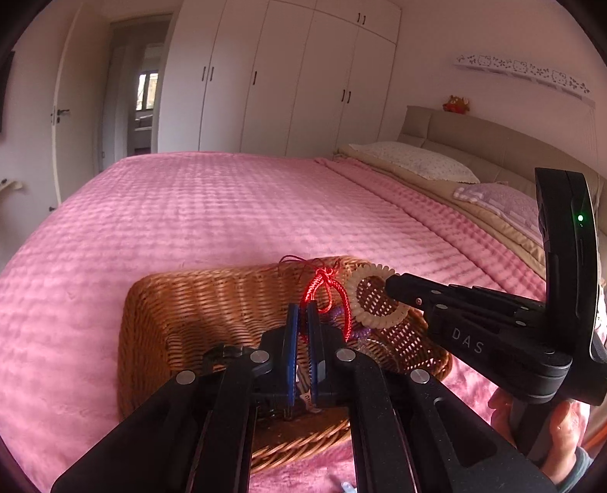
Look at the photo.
Q: How far from the camera would you say the spot at pixel (x=414, y=81) is? Reply in plain English.
A: That's 1.62 m.
Q: Is the spot at pixel (x=347, y=89) more in the foreground than the spot at pixel (x=460, y=389)?
A: No.
Q: Tell me how far into the scene the spot at pixel (x=174, y=150) sits, measured from the camera. Reply in plain English.
A: I'd say 1.60 m.
Q: Estimate how far from the lens the spot at pixel (x=457, y=98) is. Reply in plain English.
A: It's 1.23 m away.
Q: I'm checking: the spot at pixel (x=256, y=333) further than 0.6 m from the camera?
A: No.
